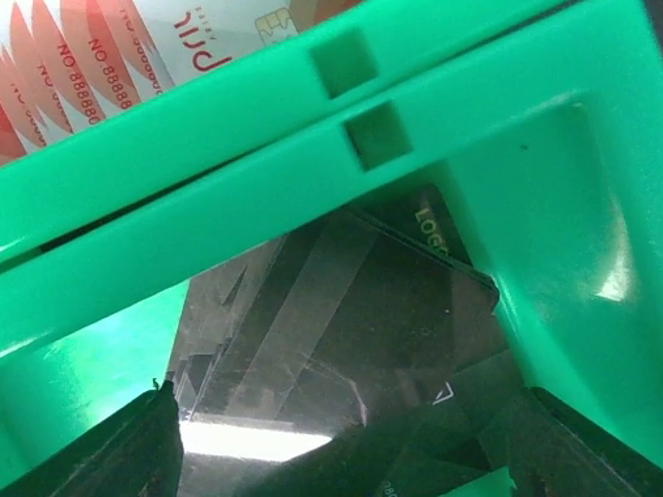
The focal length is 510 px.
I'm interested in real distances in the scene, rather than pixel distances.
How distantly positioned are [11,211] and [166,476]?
0.170 ft

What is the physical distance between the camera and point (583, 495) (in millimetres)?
67

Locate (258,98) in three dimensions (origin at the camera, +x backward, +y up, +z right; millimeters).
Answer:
(-60, 18, -9)

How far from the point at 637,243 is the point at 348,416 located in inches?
3.43

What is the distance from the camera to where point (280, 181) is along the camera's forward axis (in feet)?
0.197

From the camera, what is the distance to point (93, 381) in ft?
0.472

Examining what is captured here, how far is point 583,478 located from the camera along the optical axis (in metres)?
0.066

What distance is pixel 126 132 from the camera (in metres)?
0.060

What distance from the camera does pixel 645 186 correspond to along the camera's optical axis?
0.062 meters

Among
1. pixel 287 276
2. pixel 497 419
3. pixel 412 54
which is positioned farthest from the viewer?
pixel 497 419

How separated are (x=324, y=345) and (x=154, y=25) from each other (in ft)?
0.286

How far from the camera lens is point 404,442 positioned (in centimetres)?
13.5

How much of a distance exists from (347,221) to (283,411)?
0.052m

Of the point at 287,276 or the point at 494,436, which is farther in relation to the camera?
the point at 494,436

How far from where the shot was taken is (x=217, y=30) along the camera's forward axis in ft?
0.396

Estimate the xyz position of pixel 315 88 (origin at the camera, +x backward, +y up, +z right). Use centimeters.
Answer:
(-6.0, 1.9, -0.2)

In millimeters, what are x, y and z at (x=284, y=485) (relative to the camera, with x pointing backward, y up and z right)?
(-136, -63, -12)

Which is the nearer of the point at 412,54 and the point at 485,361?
the point at 412,54

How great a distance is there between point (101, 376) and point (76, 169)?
10.1cm

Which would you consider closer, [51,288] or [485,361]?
[51,288]

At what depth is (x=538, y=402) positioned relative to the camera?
0.270ft

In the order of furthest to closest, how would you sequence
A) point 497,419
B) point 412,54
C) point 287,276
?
point 497,419
point 287,276
point 412,54

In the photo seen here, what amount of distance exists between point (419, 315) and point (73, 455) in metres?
0.083
